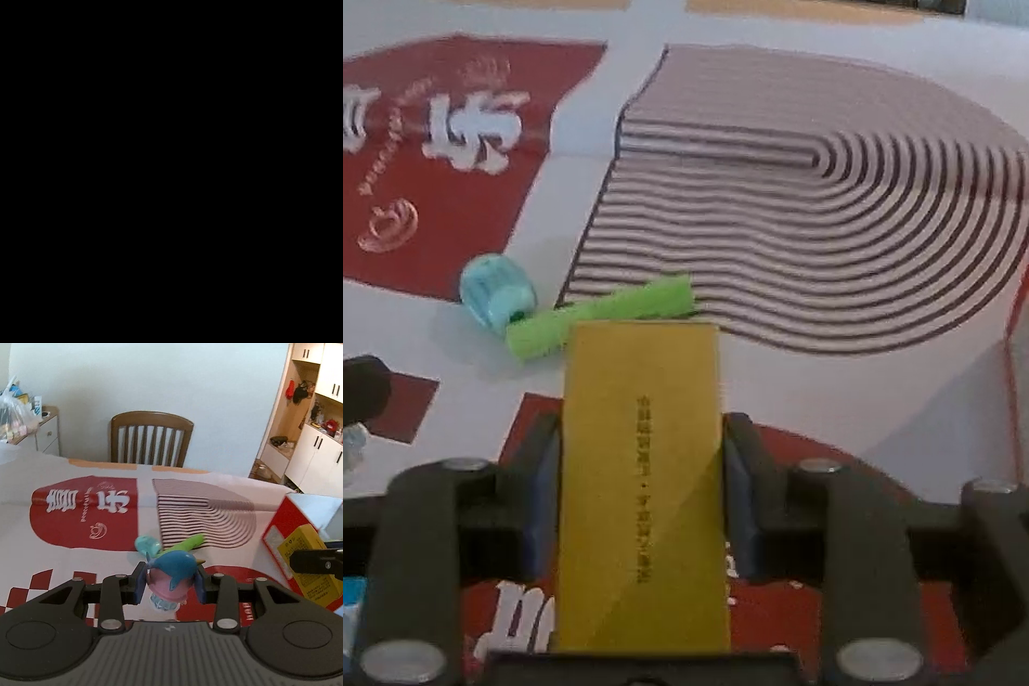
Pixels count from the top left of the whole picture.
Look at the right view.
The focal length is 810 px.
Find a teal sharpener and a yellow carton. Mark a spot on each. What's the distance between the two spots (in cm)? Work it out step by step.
Teal sharpener: pixel (496, 297), depth ≈ 34.8 cm
Yellow carton: pixel (639, 479), depth ≈ 12.5 cm
Difference across the image ≈ 6.5 cm
Depth difference = 34.8 - 12.5 = 22.3 cm
Total distance = √(difference across the image² + depth difference²) = √(6.5² + 22.3²) = 23.2 cm
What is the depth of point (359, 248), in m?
0.40
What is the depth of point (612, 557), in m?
0.12
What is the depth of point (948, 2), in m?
1.11
